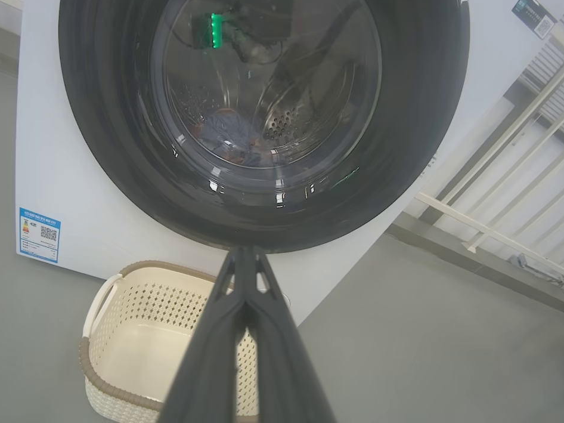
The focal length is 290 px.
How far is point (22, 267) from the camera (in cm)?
53.8
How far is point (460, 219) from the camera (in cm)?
158.5
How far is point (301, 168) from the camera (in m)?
0.469
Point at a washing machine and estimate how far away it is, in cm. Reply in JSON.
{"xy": [166, 162], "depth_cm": 41.4}
